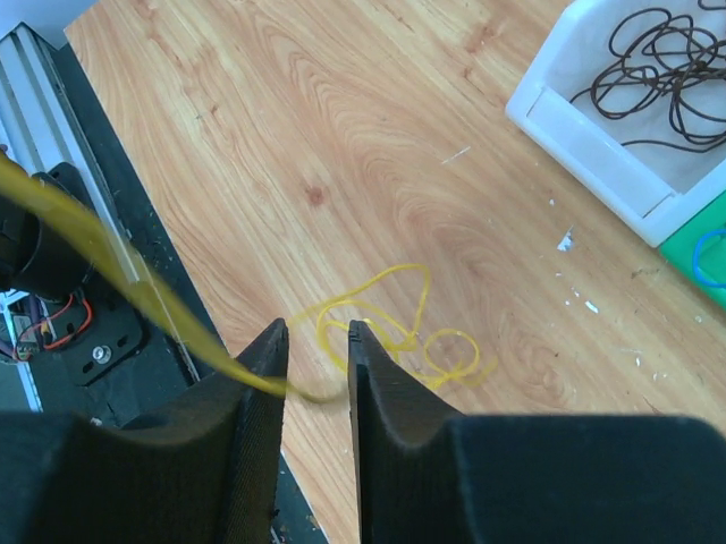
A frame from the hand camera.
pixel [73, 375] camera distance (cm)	36.6
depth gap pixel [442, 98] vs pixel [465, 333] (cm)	4.8
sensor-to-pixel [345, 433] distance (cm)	31.0
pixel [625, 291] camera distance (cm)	29.2
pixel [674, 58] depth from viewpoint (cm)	31.5
